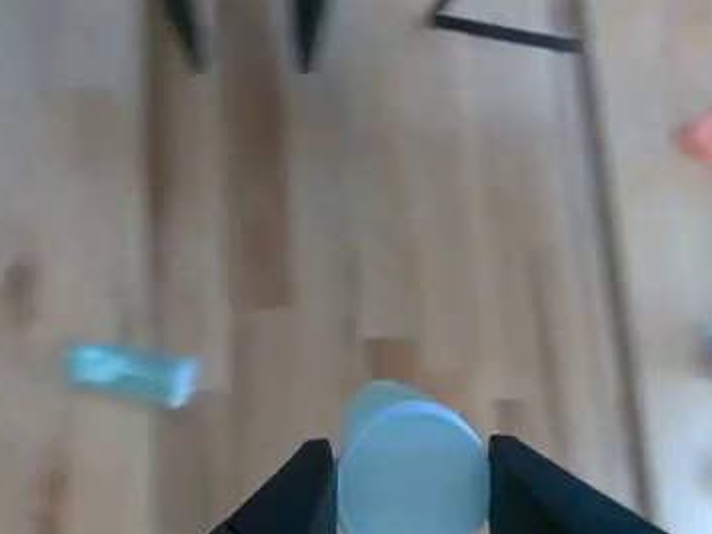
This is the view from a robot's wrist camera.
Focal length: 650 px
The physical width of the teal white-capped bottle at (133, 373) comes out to 27 mm.
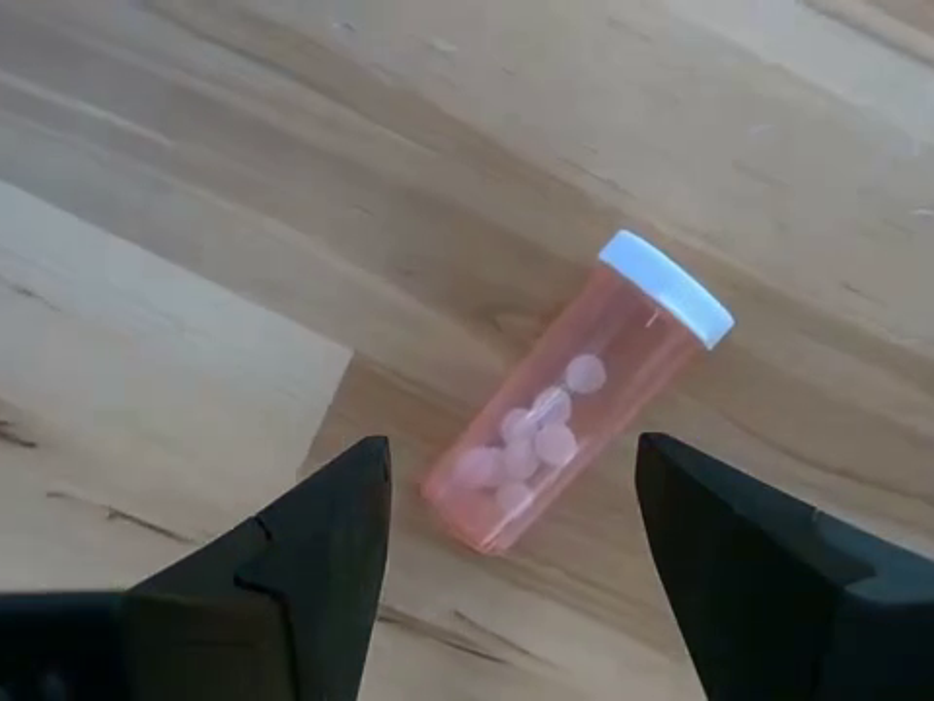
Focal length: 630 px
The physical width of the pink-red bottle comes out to 25 mm.
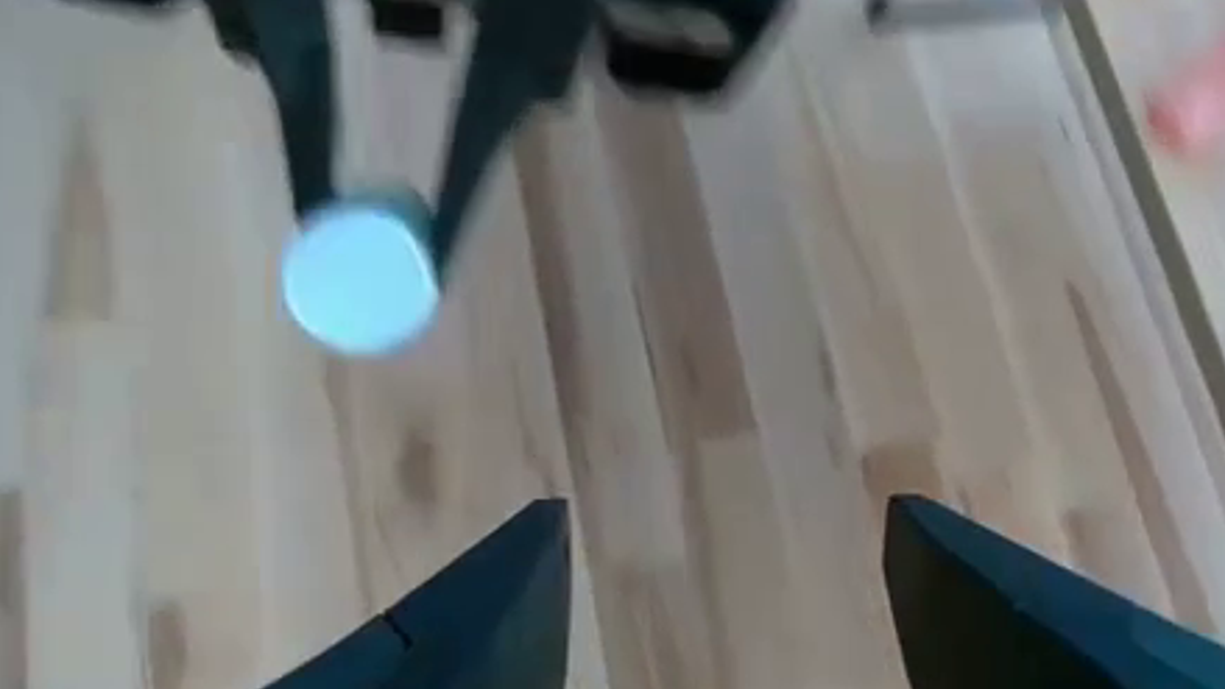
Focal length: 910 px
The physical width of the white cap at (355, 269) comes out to 28 mm.
